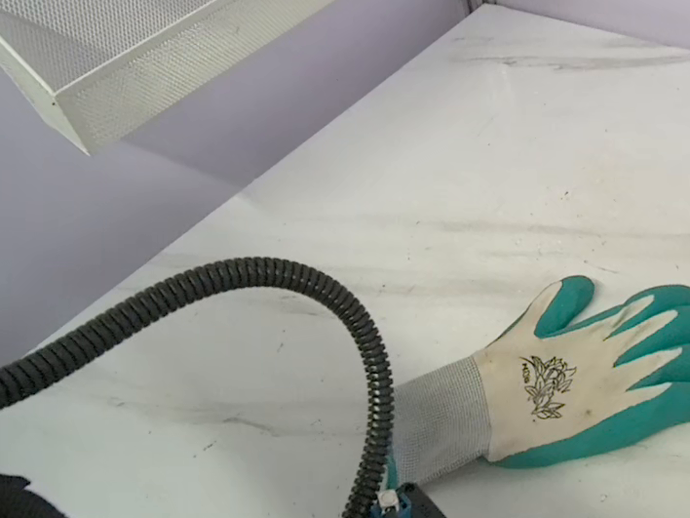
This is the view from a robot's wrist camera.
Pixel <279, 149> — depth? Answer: 760 mm.
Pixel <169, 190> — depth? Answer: 711 mm.
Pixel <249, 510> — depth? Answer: 438 mm.
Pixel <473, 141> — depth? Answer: 619 mm.
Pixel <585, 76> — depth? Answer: 623 mm.
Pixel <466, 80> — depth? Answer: 697 mm.
